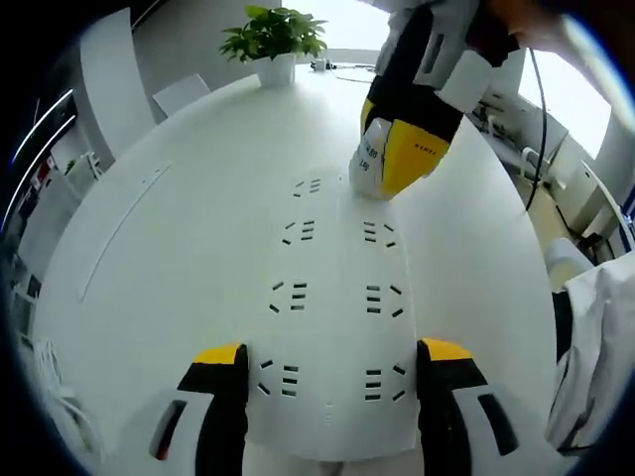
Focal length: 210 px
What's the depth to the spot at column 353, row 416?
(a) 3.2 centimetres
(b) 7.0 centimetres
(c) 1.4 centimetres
b
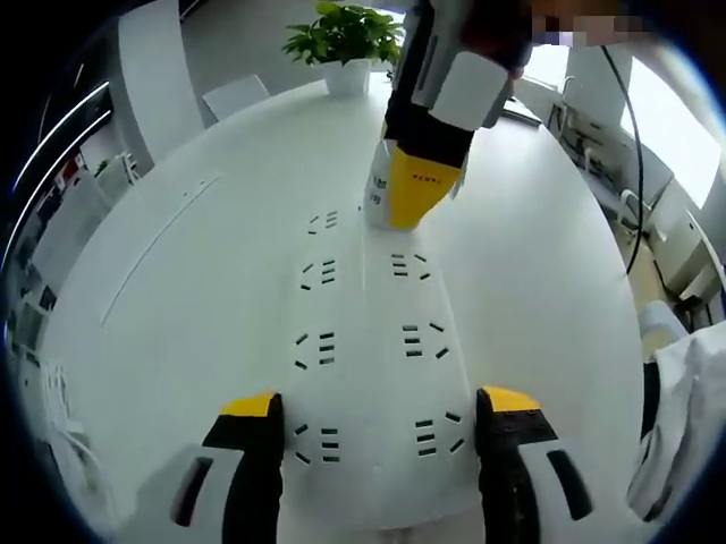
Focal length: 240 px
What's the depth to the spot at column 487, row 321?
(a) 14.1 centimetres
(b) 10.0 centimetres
a
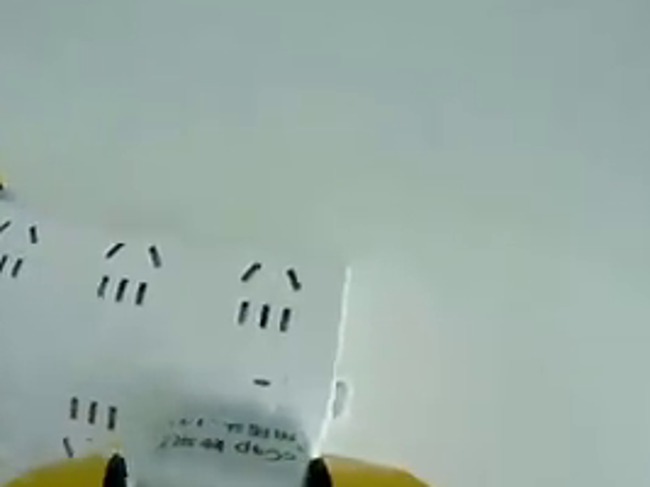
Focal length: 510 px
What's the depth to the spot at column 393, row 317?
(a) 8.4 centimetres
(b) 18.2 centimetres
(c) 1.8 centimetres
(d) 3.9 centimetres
b
